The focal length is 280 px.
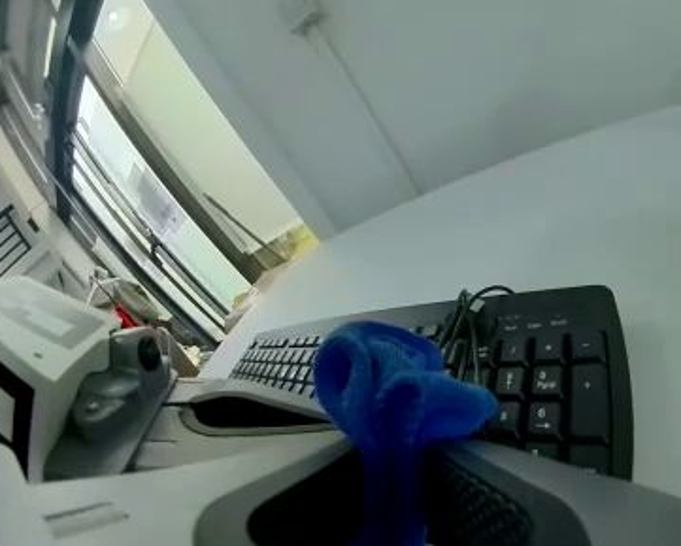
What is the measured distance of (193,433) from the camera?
0.12 metres

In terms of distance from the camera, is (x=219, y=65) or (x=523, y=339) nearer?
(x=523, y=339)

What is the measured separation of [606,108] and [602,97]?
0.99 inches

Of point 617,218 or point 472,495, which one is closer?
point 472,495

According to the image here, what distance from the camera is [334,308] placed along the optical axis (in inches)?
14.90

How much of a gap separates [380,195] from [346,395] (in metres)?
0.72

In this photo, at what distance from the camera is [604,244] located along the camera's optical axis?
6.17 inches

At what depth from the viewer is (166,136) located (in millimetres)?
1437

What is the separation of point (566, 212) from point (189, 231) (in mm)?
2044

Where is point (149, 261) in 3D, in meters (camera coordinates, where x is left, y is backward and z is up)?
(1.637, -2.315, 0.111)

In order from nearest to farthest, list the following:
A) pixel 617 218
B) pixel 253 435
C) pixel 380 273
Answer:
pixel 253 435 < pixel 617 218 < pixel 380 273

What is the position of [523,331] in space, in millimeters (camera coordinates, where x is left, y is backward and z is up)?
(-100, -133, -32)

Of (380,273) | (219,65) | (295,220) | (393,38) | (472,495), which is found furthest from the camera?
(295,220)

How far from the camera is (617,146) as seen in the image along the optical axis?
243mm

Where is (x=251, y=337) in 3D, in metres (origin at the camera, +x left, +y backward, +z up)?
(0.165, -0.520, -0.116)

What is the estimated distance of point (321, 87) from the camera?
0.64 meters

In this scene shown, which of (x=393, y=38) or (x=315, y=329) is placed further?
(x=393, y=38)

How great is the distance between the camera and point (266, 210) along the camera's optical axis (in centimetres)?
145.9

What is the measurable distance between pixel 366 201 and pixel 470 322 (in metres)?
0.67

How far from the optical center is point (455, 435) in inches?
3.40

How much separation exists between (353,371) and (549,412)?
88mm

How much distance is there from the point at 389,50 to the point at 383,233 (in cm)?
40.7

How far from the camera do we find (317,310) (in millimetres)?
411
